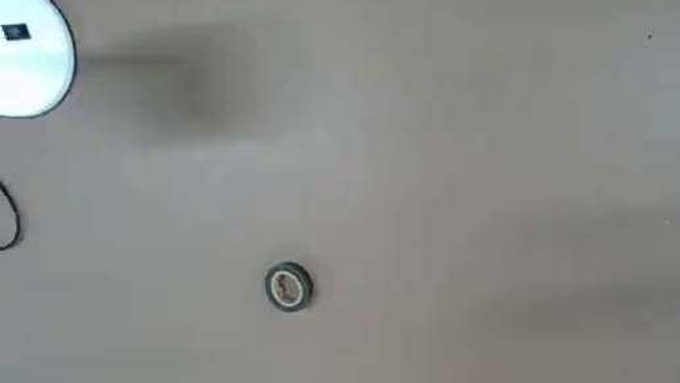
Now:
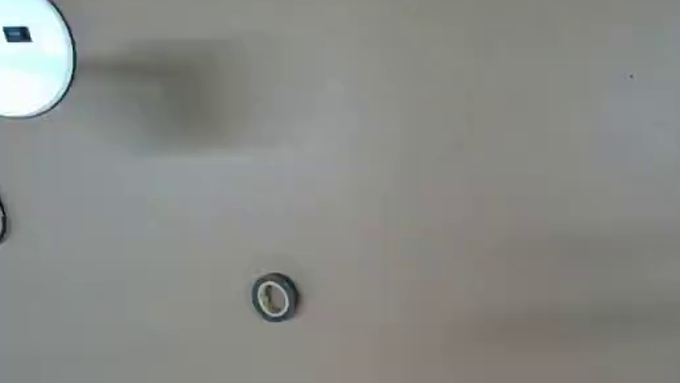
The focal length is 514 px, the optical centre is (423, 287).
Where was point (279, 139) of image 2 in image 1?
[285, 127]
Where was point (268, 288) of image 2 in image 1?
[281, 278]
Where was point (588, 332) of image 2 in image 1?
[610, 312]
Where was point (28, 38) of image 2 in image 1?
[27, 36]
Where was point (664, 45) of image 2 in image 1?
out of view
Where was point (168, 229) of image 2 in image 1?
[178, 224]
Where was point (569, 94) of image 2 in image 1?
[583, 65]
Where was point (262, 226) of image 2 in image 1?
[272, 217]
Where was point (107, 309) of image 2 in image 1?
[122, 308]
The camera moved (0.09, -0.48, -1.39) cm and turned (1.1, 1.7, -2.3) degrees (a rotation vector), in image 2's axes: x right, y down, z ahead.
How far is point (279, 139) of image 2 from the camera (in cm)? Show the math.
Same point in image 1: (285, 127)
Lens distortion: small
With the camera's turn undone = (285, 127) rotated by (-1.1, -1.7, 2.3) degrees = (276, 131)
Disparity in y = 131 - 139 = -8 px, too small to triangulate
Depth ~ 56.3 cm
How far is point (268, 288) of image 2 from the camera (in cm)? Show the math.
Same point in image 1: (281, 278)
Lens distortion: small
With the camera's turn undone = (281, 278) rotated by (-1.1, -1.7, 2.3) degrees = (265, 282)
Disparity in y = 282 - 288 = -6 px, too small to triangulate
Depth ~ 58.9 cm
